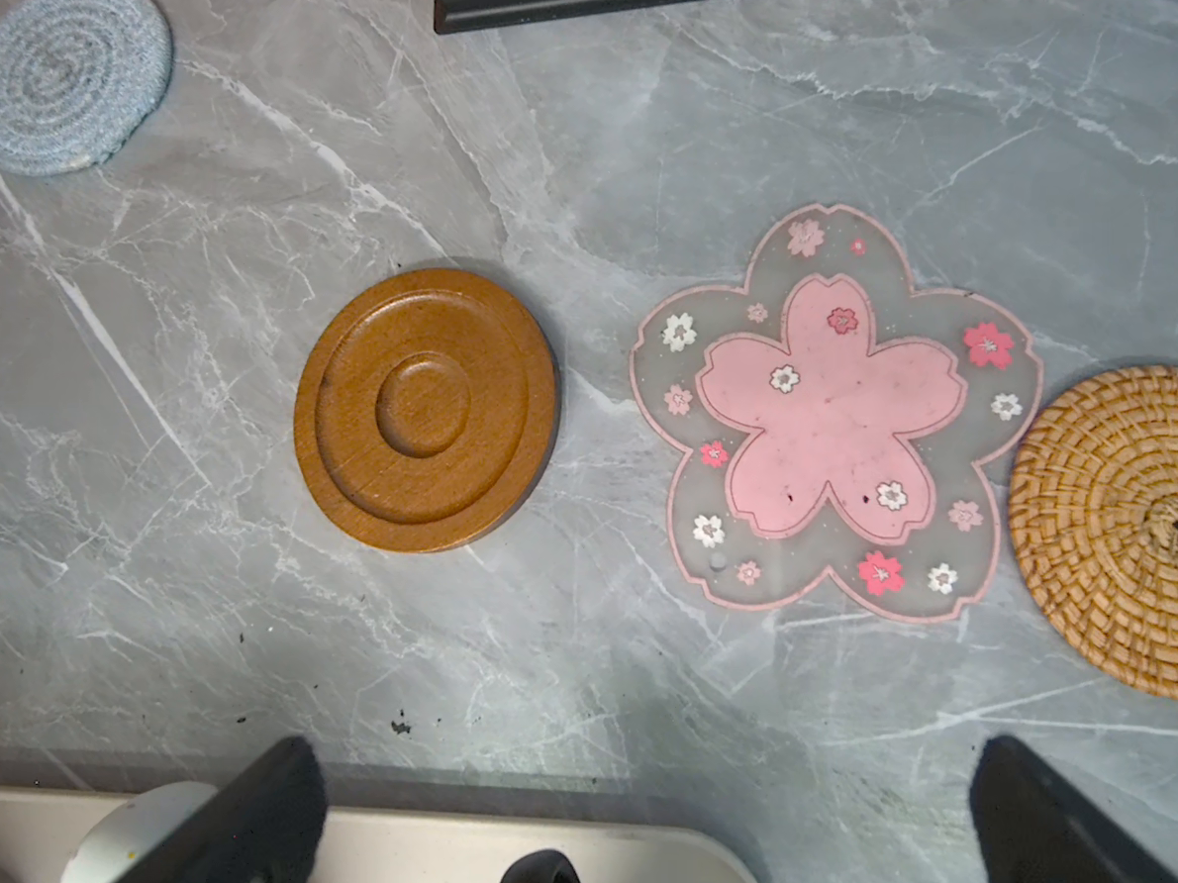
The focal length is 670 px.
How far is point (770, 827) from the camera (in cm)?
23.2
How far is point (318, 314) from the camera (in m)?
0.295
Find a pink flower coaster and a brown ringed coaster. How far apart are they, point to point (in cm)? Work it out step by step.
Pink flower coaster: at (835, 390), depth ≈ 26.0 cm
Brown ringed coaster: at (426, 390), depth ≈ 27.6 cm
Gap in the image plane ≈ 16.4 cm
Depth gap = 27.6 - 26.0 = 1.6 cm
Total distance = sqrt(gap in the image plane^2 + depth gap^2) = sqrt(16.4^2 + 1.6^2) = 16.5 cm
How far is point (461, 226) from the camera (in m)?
0.295
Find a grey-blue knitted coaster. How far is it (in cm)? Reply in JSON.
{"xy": [69, 72], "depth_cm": 33.1}
